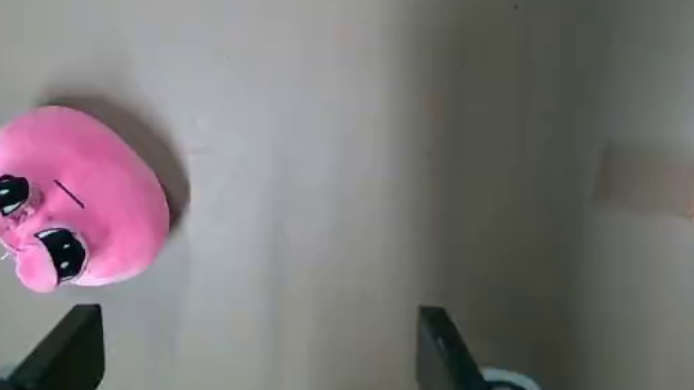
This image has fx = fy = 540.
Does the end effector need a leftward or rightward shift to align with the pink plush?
To center on the pink plush, the arm must translate left.

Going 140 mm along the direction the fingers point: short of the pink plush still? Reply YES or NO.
YES.

